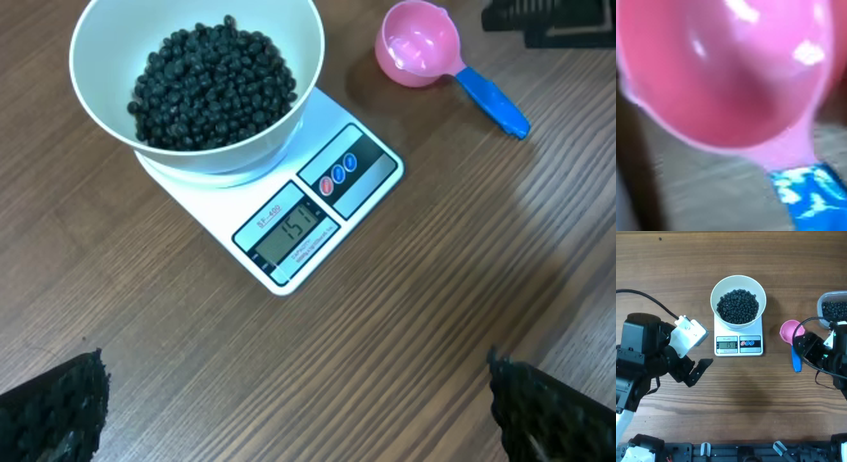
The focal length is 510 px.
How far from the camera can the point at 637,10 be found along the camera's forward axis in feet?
0.521

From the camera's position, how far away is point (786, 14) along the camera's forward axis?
0.157m

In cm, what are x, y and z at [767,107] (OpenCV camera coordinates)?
(1.2, -0.3, 16.0)

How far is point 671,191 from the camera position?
212mm

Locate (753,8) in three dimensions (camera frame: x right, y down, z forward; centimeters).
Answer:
(0.7, -3.5, 16.2)

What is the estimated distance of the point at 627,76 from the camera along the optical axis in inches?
6.34

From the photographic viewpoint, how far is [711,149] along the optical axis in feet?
0.493

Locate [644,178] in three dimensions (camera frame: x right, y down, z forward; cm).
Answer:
(-3.5, 2.6, 22.2)

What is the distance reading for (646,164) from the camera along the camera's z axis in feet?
0.724

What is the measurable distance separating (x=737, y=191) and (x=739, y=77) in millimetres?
46

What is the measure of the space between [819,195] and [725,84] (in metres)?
0.051

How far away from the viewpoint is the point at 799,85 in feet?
0.515

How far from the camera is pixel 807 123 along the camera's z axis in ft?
0.437

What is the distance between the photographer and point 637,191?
0.226 metres
